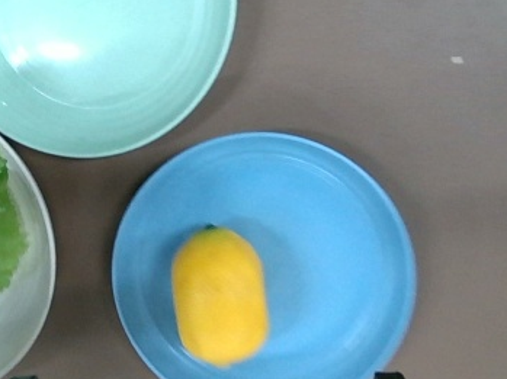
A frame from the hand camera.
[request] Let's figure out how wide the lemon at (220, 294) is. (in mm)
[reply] around 55 mm
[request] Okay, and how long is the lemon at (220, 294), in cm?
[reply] around 8.5 cm
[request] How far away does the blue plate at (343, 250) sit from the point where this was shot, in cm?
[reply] around 37.1 cm
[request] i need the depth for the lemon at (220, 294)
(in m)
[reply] around 0.328 m
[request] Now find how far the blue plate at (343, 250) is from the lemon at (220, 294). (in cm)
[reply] around 9.2 cm
